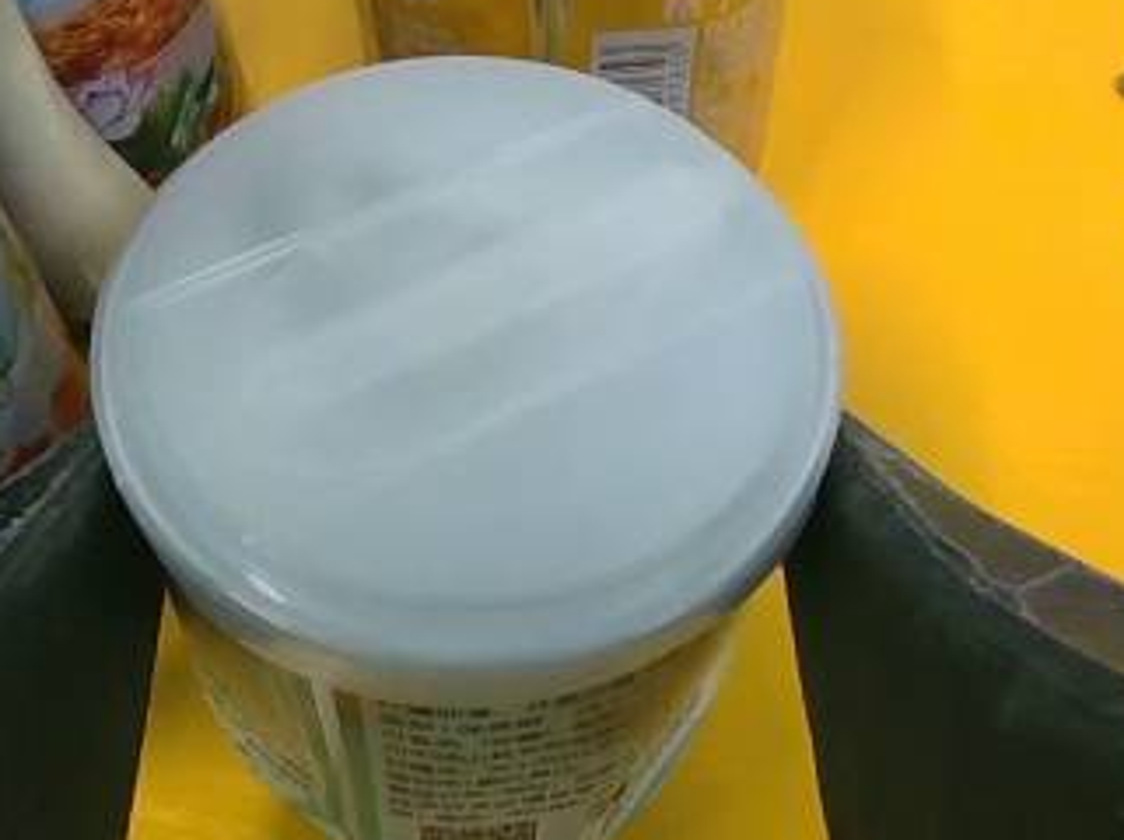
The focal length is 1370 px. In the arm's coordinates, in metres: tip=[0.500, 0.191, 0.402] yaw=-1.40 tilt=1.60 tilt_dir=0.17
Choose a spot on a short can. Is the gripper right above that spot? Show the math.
Short can: pixel (467, 421)
Spot straight below the gripper: (476, 438)
Gap right in the picture ≈ 0.001 m
Gap up in the picture ≈ -0.018 m
Picture right, in the arm's axes = (cos(yaw), sin(yaw)) = (cos(-1.40), sin(-1.40)) = (0.170, -0.985)
Picture up, in the arm's axes = (-sin(yaw), cos(yaw)) = (0.985, 0.170)
Move = gap right × picture right + gap up × picture up = 0.001 × (0.170, -0.985) + (-0.018) × (0.985, 0.170) = (-0.018, -0.004) m
New position = tip + move = (0.500, 0.191) + (-0.018, -0.004) = (0.482, 0.187) m
Distance to move = √((-0.018)² + (-0.004)²) = 0.018 m
Lined up (within 0.02 m)? 0.018 < 0.02, so yes
